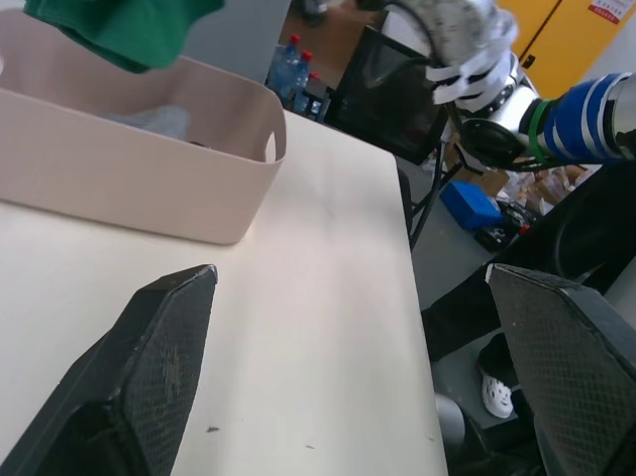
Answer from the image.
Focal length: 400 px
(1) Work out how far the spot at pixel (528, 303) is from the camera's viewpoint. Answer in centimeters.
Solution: roughly 8.4cm
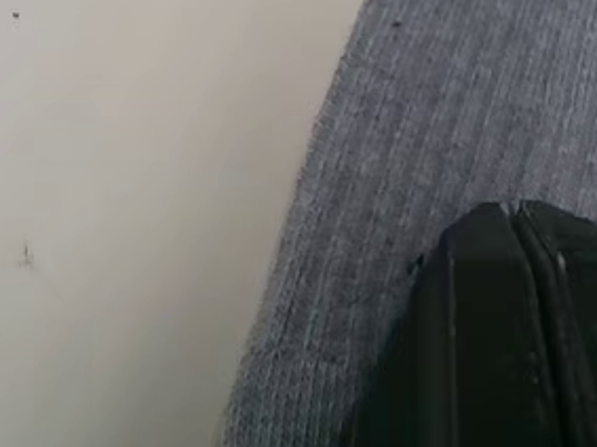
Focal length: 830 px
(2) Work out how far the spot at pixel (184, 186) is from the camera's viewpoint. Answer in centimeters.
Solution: roughly 10.8cm
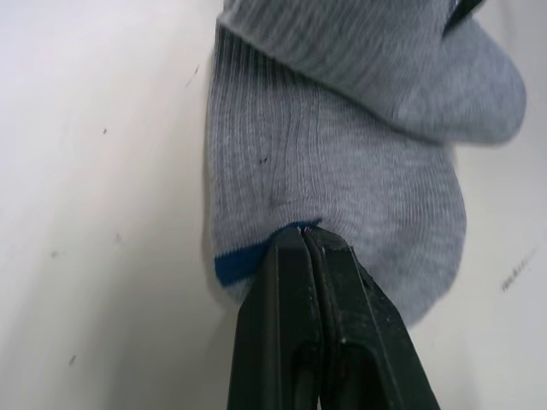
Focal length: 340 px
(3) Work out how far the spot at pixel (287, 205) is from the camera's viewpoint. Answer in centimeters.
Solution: roughly 9.3cm
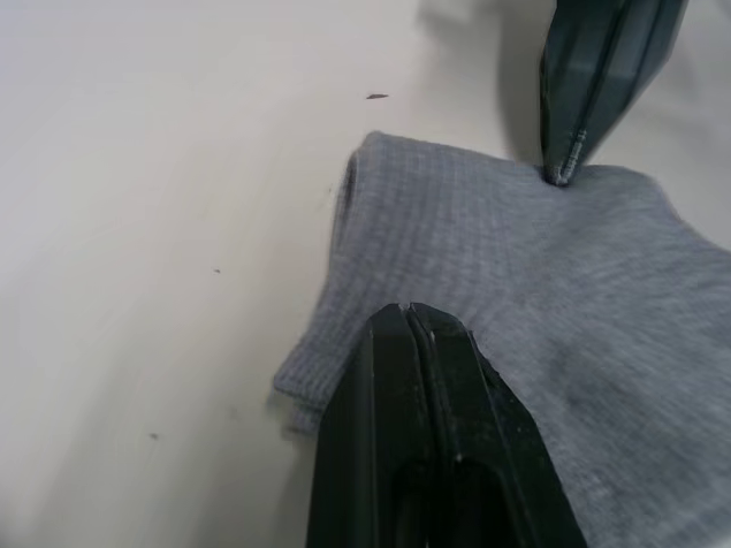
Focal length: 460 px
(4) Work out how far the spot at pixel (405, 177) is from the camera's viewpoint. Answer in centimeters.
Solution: roughly 11.9cm
